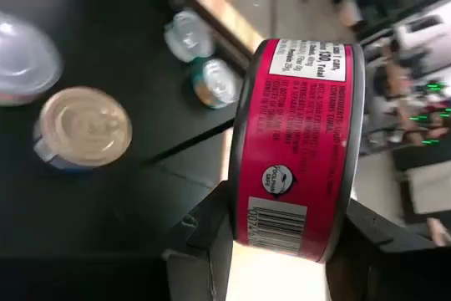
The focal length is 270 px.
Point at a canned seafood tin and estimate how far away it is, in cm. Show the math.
Location: (83, 132)
Opposite edges: (82, 87), (82, 169)
Span in the image = 169 - 87 = 82 px
Real span ≈ 8.8 cm
Depth = focal length · real span / span in the image = 270 · 8.8 / 82 = 29.0 cm
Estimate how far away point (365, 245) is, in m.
0.063
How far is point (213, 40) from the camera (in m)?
0.555
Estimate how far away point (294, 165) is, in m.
0.073
